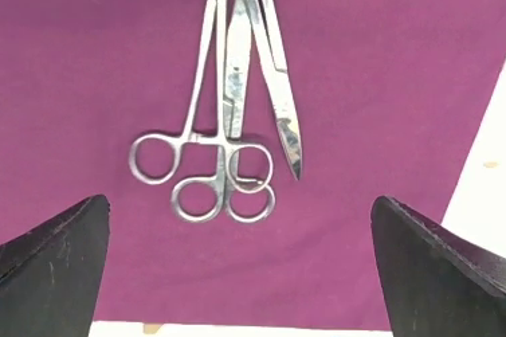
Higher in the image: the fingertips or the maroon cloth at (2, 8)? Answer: the maroon cloth at (2, 8)
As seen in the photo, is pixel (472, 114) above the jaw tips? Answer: yes
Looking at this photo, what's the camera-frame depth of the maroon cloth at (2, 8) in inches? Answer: 8.7
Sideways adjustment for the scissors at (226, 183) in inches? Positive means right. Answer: -0.3
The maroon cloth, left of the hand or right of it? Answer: left
